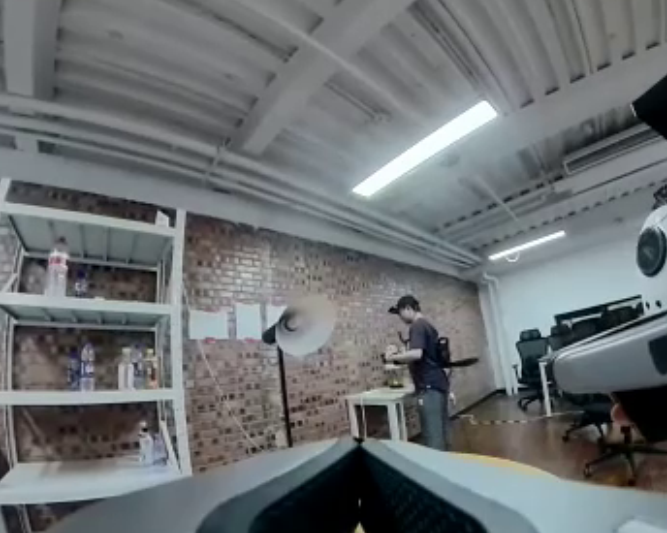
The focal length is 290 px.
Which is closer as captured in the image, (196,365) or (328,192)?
(196,365)

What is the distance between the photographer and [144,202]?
2.048m

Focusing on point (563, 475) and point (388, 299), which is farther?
point (388, 299)

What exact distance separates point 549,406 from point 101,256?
15.675 ft

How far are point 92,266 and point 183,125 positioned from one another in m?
1.293

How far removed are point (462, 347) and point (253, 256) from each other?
12.304ft

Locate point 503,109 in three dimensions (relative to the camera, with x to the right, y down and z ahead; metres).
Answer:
(1.460, -1.426, 2.217)

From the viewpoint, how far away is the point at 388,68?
6.180 feet

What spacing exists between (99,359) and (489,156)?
3434 mm

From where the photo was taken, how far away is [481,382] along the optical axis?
15.191ft

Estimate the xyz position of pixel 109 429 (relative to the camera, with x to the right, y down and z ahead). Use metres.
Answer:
(-1.390, 0.950, 1.396)

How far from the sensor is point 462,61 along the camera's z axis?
70.81 inches

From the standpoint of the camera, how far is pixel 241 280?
2.378 meters

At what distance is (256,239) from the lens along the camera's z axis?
260.4cm

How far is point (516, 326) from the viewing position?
4.737 m

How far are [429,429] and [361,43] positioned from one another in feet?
9.189

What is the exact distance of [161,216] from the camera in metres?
1.502

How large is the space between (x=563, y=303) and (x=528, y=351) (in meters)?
1.363

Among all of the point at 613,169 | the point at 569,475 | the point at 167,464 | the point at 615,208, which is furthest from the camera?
the point at 615,208

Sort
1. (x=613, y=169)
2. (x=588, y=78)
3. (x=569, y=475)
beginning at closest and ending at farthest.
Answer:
1. (x=569, y=475)
2. (x=588, y=78)
3. (x=613, y=169)

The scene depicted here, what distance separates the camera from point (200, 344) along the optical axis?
78.36 inches

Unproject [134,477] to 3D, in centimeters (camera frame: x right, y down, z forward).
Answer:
(-96.9, 96.9, 104.3)
